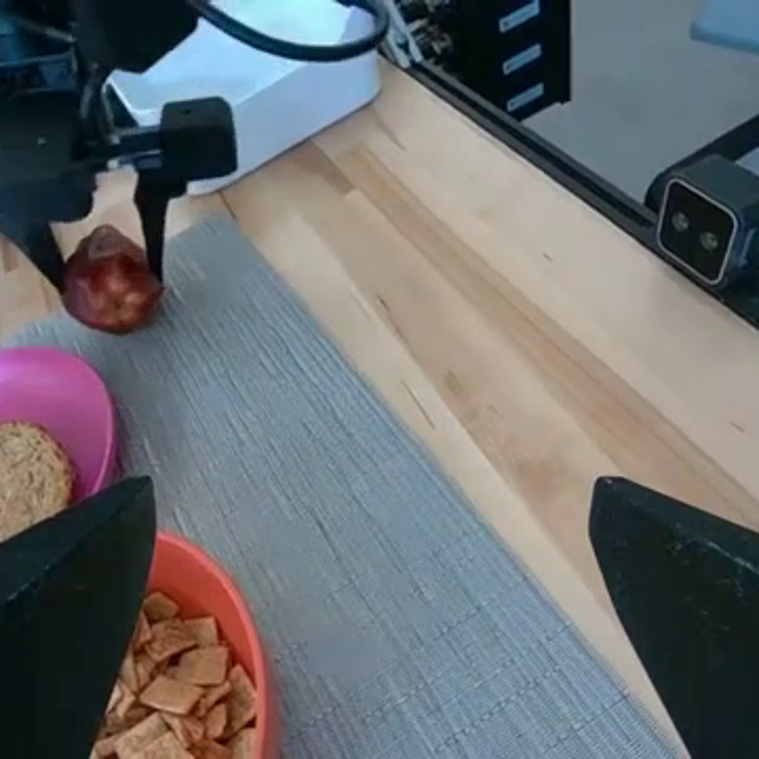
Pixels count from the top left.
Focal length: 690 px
Operator: Tool tip moves 100 millimetres along its heading. Still short of the brown toast slice afterwards?
Robot: Yes.
Operator: need to line the fingers up with the brown toast slice, which way, left or right? Answer in a sentence.
Robot: That's left.
